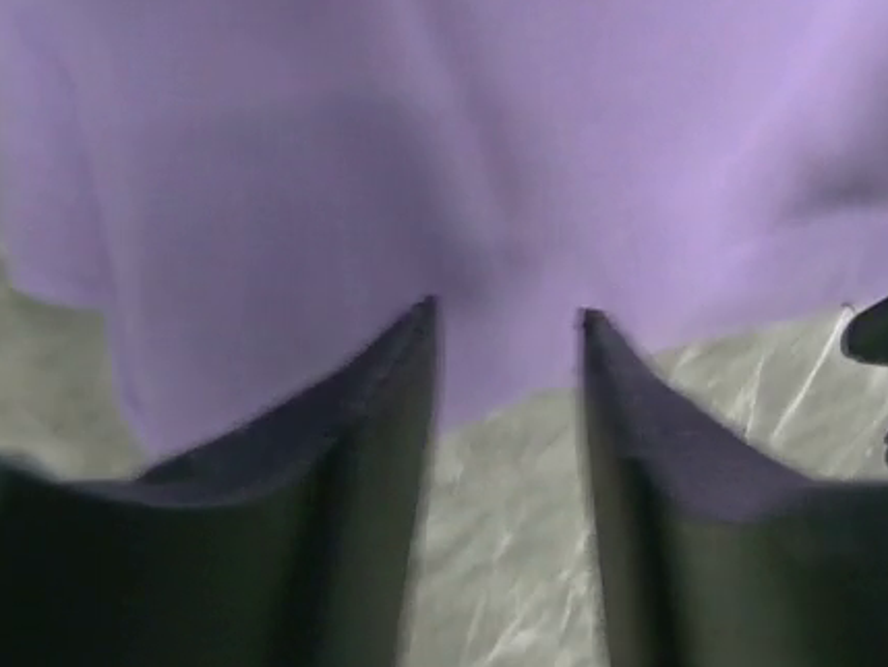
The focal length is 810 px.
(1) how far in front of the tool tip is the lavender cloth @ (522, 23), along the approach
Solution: It's 7.6 cm.
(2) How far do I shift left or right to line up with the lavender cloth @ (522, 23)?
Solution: Something like 0.1 cm right.
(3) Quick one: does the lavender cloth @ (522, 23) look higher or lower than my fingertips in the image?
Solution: The lavender cloth @ (522, 23) is higher in the image.
